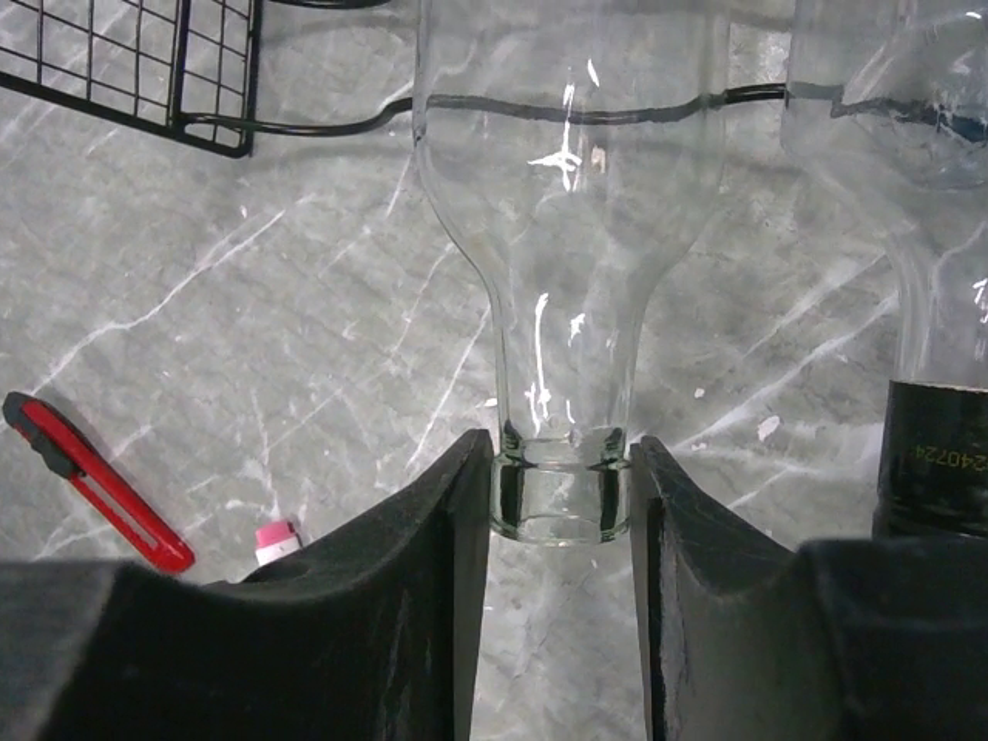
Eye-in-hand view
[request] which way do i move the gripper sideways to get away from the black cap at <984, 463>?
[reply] Left
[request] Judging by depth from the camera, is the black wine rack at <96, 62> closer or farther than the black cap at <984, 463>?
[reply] Farther
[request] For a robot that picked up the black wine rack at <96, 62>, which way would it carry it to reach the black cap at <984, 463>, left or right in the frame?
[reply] Right
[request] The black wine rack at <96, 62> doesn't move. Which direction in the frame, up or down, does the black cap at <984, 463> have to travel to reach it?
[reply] Up
